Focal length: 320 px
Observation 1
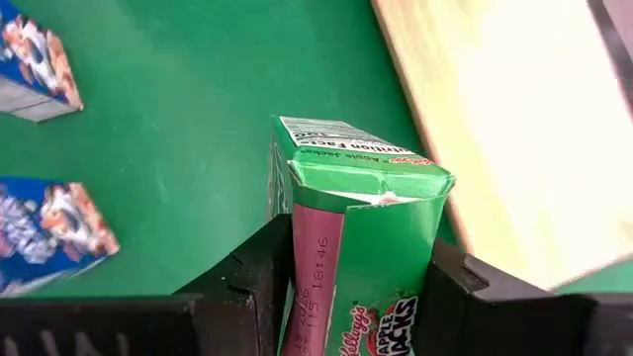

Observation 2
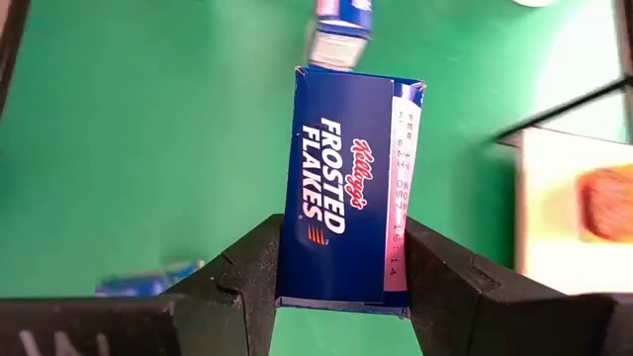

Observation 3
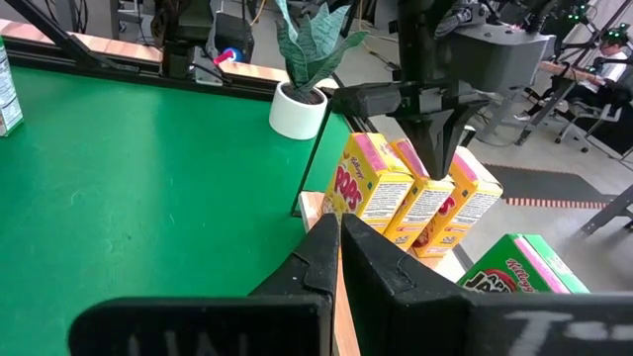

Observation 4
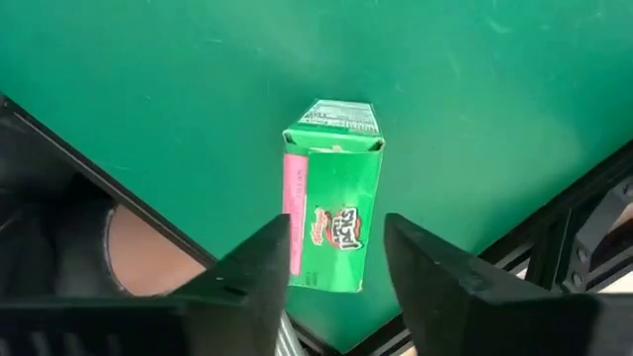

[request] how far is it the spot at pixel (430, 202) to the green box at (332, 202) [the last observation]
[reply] 153 millimeters
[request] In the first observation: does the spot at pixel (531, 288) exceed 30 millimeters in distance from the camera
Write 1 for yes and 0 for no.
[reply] 1
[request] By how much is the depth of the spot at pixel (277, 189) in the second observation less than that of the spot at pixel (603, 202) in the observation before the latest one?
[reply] 2823 millimeters
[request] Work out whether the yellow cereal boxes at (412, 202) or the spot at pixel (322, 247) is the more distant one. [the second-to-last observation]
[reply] the yellow cereal boxes at (412, 202)
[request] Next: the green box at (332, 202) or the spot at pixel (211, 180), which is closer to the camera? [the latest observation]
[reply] the green box at (332, 202)
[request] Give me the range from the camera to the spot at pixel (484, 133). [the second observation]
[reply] 376 millimeters
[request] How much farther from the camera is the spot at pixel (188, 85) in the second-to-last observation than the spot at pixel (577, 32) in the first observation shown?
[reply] 337 millimeters
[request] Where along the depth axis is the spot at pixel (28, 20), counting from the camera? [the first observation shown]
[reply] 255 millimeters
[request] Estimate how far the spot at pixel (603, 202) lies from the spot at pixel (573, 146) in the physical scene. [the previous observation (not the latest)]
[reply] 1415 millimeters
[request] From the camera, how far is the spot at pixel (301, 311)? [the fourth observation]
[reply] 314 millimeters
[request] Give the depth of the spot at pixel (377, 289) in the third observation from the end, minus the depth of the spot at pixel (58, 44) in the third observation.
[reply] -457 millimeters
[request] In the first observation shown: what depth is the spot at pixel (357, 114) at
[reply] 322 millimeters
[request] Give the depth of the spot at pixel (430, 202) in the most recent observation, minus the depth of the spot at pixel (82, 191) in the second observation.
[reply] -52 millimeters
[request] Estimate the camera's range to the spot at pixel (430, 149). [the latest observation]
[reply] 242 millimeters
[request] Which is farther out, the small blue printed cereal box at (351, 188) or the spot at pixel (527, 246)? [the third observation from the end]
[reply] the spot at pixel (527, 246)
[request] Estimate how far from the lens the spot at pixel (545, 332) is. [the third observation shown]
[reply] 36 millimeters
